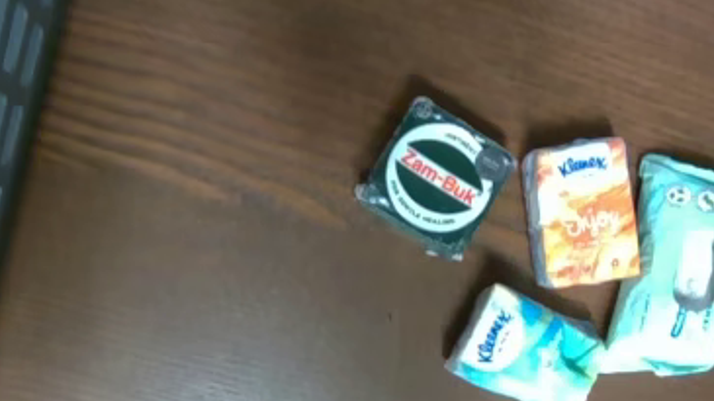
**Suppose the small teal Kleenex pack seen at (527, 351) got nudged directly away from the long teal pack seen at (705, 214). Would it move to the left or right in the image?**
left

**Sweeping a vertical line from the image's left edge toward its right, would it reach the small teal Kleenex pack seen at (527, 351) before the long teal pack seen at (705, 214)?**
yes

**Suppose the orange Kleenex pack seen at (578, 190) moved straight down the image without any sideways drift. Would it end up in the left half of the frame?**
no

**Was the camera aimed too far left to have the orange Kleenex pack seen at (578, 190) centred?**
yes

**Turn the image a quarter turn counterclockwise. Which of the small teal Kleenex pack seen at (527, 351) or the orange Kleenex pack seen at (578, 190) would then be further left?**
the orange Kleenex pack

